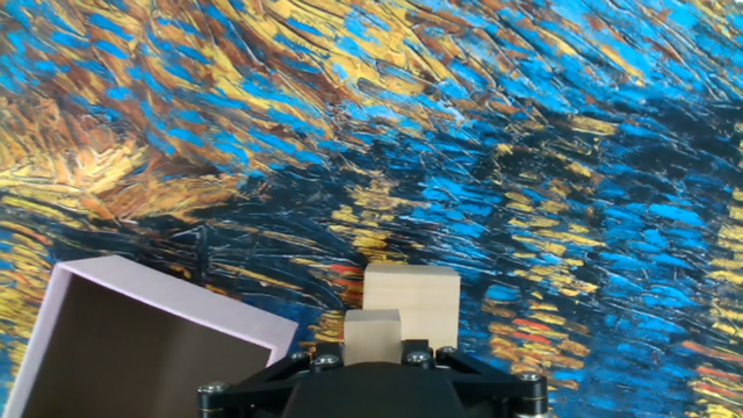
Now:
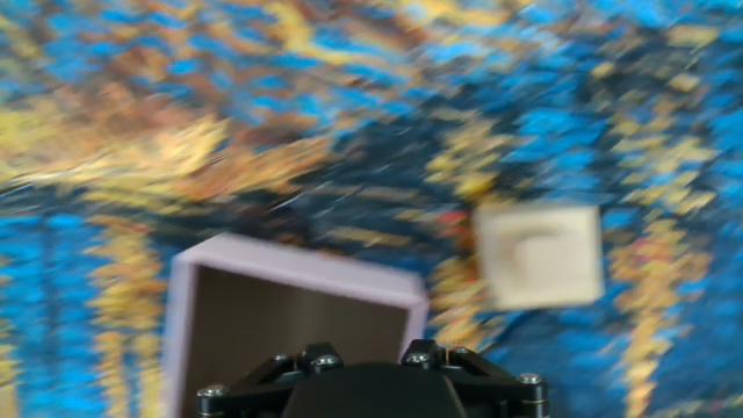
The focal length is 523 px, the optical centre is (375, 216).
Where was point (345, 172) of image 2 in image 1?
[248, 211]
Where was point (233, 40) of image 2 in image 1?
[165, 74]
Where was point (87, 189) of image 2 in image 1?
[5, 193]
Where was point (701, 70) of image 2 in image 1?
[599, 160]
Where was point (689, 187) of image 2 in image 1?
[576, 272]
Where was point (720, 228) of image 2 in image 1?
[602, 319]
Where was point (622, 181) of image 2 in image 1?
[509, 258]
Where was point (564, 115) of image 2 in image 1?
[462, 186]
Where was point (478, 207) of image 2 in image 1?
[370, 263]
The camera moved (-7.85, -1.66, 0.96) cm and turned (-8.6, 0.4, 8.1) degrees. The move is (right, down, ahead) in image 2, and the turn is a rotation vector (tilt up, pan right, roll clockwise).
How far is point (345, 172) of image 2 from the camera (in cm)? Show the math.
In image 1: (248, 211)
Lens distortion: small
Corrected for the turn = (248, 211) rotated by (8.6, -0.4, -8.1) degrees = (238, 151)
Disparity in x = 238 - 345 = -107 px
Pixels from centre = 238 - 375 = -137 px
Depth = (focal length * move right - pixels from centre * move ahead) / disparity = (523 * (-7.85) - (-137) * 0.96) / (-107) = (-4105.55 - (-131.52)) / (-107) = -3974.03 / (-107) = 37.1 cm
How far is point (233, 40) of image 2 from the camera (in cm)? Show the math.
In image 1: (165, 74)
Lens distortion: small
Corrected for the turn = (165, 74) rotated by (8.6, -0.4, -8.1) degrees = (126, 19)
Disparity in x = 126 - 233 = -107 px
Pixels from centre = 126 - 375 = -249 px
Depth = (focal length * move right - pixels from centre * move ahead) / disparity = (523 * (-7.85) - (-249) * 0.96) / (-107) = (-4105.55 - (-239.04)) / (-107) = -3866.51 / (-107) = 36.1 cm
